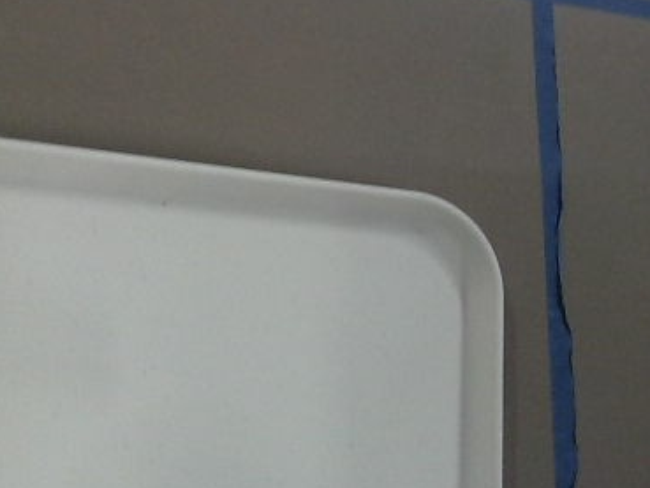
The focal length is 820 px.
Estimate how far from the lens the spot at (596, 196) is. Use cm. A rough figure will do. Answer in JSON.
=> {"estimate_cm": 30}
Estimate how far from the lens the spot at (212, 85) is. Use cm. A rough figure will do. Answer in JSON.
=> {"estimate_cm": 26}
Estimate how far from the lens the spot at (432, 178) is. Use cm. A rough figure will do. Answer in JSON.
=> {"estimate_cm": 28}
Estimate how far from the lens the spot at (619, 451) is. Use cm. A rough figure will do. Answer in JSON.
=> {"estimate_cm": 29}
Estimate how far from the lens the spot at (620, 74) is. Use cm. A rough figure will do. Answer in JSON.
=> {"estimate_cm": 31}
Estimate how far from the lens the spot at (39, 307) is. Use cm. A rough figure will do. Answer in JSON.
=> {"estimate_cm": 24}
